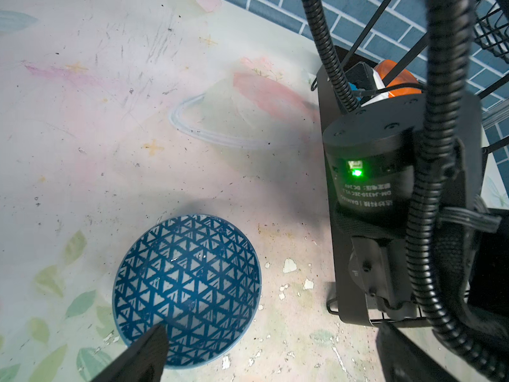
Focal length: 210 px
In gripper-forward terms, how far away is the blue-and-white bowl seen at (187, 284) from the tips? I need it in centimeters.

10.2 cm

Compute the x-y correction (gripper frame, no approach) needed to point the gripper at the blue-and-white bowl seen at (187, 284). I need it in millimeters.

left: 86 mm; down: 82 mm

